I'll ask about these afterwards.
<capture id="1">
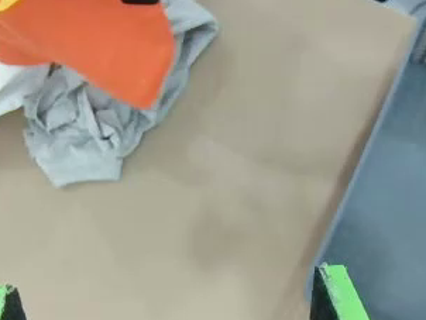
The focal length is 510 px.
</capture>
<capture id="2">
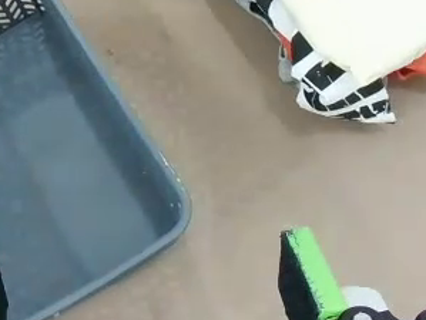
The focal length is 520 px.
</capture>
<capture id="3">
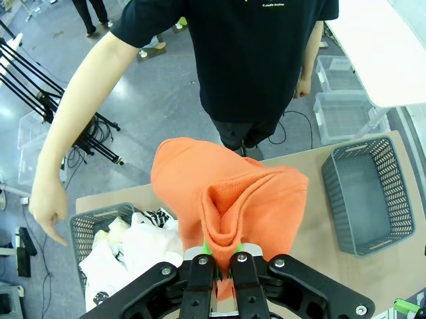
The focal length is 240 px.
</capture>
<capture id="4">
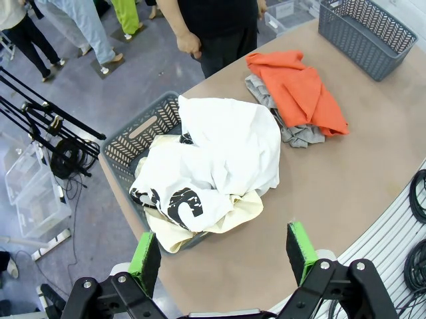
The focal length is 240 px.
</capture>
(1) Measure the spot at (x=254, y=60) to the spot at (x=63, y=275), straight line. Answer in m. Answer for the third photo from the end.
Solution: 0.272
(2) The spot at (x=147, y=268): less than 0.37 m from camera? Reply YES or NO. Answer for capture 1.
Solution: NO.
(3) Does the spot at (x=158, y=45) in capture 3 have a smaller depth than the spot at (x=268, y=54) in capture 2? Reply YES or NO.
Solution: NO.
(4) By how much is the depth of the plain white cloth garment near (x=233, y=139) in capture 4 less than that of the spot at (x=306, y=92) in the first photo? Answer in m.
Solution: 0.139
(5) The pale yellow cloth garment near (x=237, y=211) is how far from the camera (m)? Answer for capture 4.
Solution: 0.405
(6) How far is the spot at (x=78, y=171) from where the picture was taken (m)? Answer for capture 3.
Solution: 1.765
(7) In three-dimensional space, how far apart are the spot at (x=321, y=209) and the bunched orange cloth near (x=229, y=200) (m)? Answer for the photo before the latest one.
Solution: 0.615
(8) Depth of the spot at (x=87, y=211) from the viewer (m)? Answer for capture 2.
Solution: 0.460
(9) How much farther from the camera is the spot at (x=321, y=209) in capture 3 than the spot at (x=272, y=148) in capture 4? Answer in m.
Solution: 0.203
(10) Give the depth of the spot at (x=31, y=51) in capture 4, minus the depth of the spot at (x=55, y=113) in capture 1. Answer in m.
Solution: 1.282
